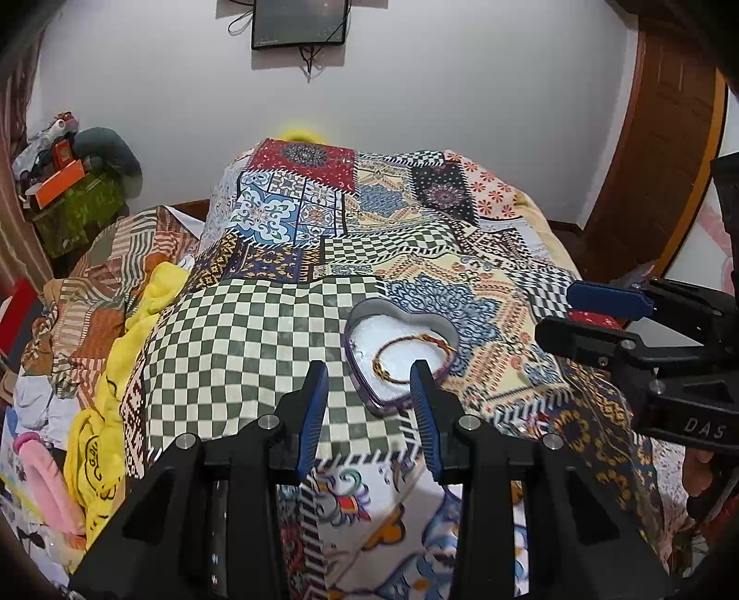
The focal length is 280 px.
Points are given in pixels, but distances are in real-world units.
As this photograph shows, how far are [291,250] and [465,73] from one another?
52.13 inches

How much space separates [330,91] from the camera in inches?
40.32

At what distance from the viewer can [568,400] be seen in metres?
0.199

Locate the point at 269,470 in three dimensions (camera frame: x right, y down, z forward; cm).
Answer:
(-2.6, 4.5, 6.1)

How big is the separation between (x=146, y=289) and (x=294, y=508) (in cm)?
44.4

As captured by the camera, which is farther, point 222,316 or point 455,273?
point 455,273

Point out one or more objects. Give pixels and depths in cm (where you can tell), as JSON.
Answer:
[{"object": "patchwork bedspread", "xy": [416, 240], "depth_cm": 39.1}, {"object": "yellow cloth", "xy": [115, 369]}, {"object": "heart-shaped purple tin", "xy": [400, 401], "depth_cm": 20.6}, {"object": "wooden door", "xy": [655, 151]}, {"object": "red-and-gold braided bracelet", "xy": [411, 358]}]

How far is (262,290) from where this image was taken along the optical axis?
0.911 feet

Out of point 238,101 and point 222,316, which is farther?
point 238,101

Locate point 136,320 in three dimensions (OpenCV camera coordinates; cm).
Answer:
(-35.7, 3.4, 32.5)

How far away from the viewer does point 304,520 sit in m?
0.141

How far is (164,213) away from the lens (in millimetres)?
688

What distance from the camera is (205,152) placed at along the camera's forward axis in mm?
1089

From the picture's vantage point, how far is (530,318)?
0.278 m

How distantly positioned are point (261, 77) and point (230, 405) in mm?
1325

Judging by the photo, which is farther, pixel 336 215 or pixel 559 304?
pixel 336 215

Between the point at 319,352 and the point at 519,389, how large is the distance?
7.08 inches

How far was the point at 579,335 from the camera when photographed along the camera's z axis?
0.097 m
